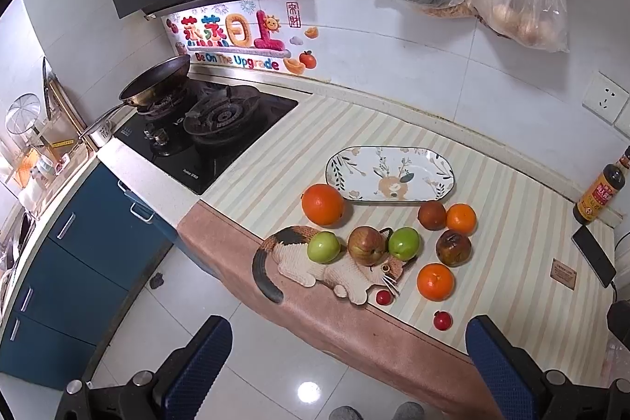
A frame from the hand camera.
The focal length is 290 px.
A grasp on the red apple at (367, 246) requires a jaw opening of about 7.0 cm.
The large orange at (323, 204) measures 8.6 cm across.
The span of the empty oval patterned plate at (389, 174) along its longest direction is 28.7 cm.
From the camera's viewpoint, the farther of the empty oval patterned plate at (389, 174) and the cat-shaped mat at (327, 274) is the empty oval patterned plate.
